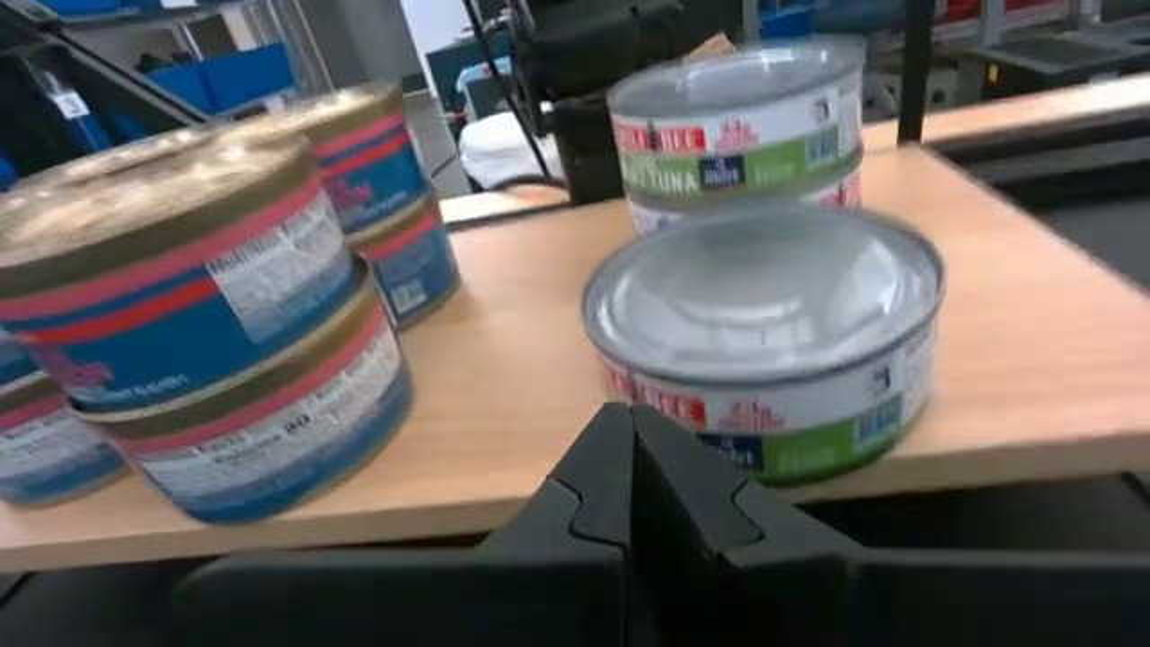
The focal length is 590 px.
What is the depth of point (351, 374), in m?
0.16
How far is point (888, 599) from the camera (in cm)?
3.5
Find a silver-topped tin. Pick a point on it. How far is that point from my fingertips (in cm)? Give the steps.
Where the fingertips would meet: at (634, 426), depth ≈ 10.9 cm
Silver-topped tin: at (764, 342), depth ≈ 12.6 cm
Forward = object depth - fingertip depth = 12.6 - 10.9 = 1.7 cm
Right of the fingertips ≈ 3.0 cm
Down from the fingertips ≈ -1.5 cm
Total distance = √(forward² + right² + down²) = √(1.7² + 3.0² + (-1.5)²) = 3.8 cm
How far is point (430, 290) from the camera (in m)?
0.25
